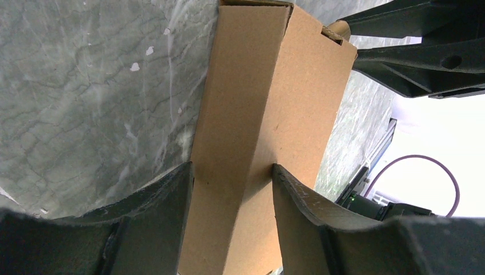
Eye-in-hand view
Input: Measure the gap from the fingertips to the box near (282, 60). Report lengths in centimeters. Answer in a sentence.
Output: The box sits 6.8 cm from the gripper's fingertips.
